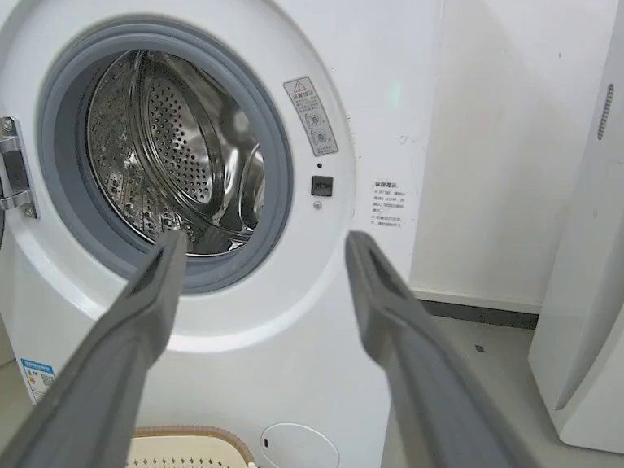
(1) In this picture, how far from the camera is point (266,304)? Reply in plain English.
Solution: I'd say 19.9 inches.
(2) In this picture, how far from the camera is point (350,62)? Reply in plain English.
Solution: I'd say 14.2 inches.
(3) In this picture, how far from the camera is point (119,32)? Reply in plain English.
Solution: I'd say 15.6 inches.
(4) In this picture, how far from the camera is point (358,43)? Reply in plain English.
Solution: I'd say 13.9 inches.
